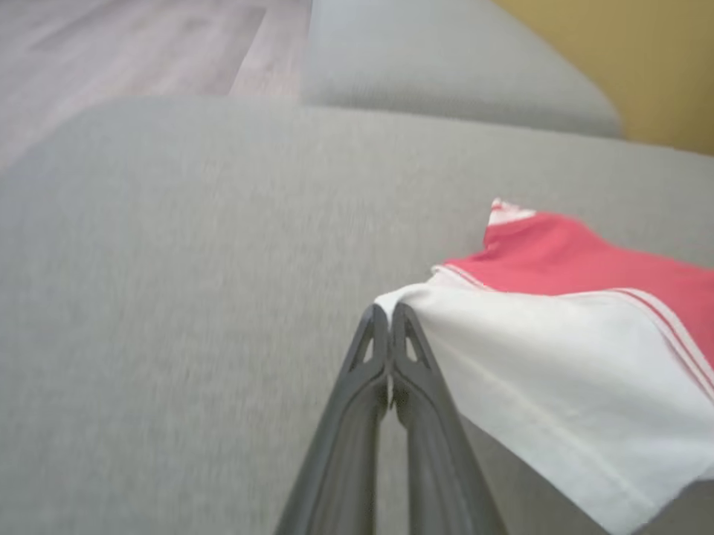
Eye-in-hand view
Can you tell me which is farther away, point (357, 137) or point (477, 77)?
point (477, 77)
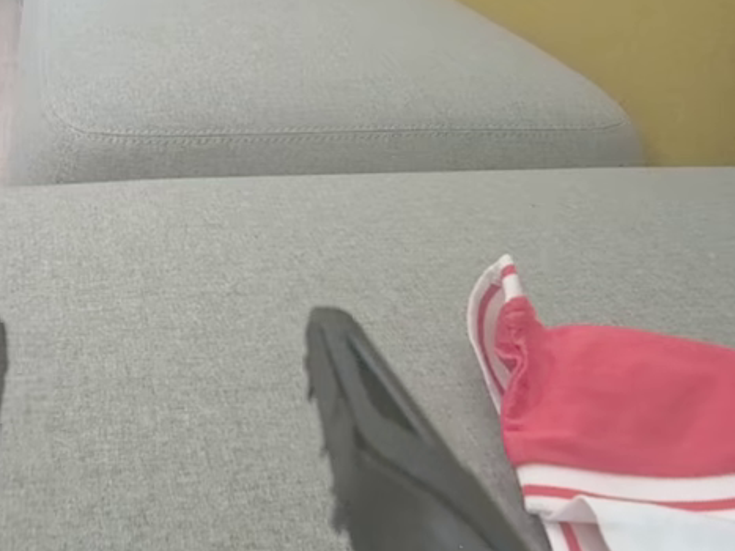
Can you tell me which is farther away, point (581, 329) or point (534, 251)?
point (534, 251)
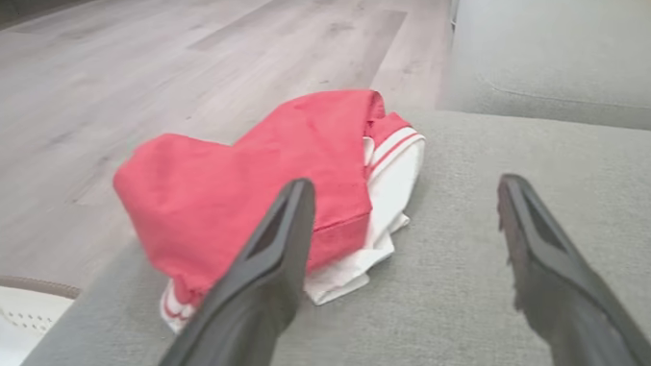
Can you tell me which is farther away, point (112, 125) or point (287, 155)?
point (112, 125)
